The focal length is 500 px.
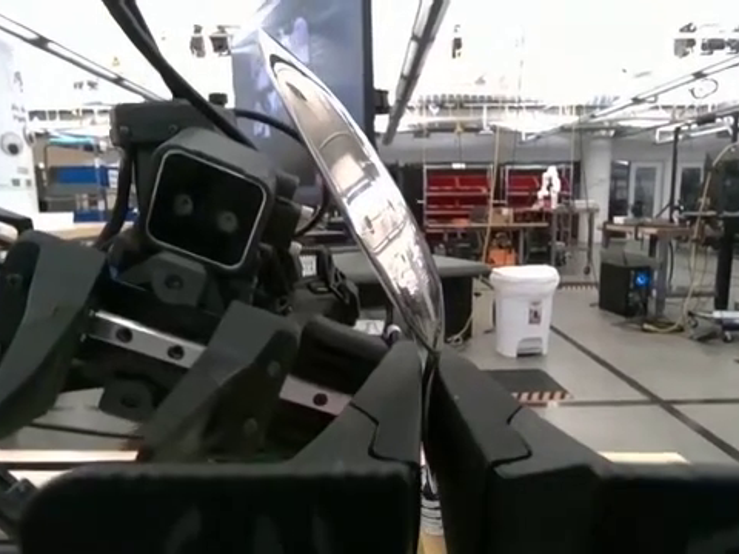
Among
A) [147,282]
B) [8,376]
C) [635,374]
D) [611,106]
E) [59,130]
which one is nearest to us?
[8,376]

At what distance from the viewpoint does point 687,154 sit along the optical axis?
4752mm

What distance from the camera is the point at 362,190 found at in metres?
0.11

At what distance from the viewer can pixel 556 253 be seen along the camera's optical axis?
5.08 m

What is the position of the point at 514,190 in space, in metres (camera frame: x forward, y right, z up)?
(5.045, 1.487, 0.888)

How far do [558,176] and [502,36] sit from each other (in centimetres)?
147.2

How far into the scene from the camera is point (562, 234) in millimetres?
5057

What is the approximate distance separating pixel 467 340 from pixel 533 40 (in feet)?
10.04

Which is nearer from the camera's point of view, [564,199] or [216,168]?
[216,168]

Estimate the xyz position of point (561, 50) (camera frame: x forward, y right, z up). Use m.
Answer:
(4.766, 1.860, 2.204)

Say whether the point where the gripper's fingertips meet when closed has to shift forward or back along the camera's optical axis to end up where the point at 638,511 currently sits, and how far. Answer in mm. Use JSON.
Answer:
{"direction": "back", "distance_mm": 76}

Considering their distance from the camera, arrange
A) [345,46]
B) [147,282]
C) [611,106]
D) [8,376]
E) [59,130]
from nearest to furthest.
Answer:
[8,376] < [147,282] < [345,46] < [59,130] < [611,106]

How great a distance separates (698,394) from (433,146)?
10.827 ft

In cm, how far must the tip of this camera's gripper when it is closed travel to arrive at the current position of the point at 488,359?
341.3

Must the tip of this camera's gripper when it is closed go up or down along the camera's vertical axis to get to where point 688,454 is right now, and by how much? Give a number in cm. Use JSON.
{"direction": "down", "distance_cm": 76.4}

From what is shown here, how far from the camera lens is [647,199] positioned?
4.94 m

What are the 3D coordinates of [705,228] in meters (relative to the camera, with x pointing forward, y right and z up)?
(3.996, 2.755, 0.397)

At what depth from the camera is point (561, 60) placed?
15.687 feet

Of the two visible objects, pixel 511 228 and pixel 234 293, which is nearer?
pixel 234 293

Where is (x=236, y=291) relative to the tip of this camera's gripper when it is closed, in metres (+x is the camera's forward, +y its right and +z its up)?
(0.095, -0.066, 0.013)

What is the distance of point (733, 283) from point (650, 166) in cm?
140.6

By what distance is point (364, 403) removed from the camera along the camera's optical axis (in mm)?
74

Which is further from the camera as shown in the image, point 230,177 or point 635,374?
point 635,374

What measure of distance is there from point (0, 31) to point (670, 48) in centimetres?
560.3

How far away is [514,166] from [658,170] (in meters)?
1.41

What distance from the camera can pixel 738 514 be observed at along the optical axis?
0.109 feet

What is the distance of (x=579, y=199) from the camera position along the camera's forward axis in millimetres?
5050
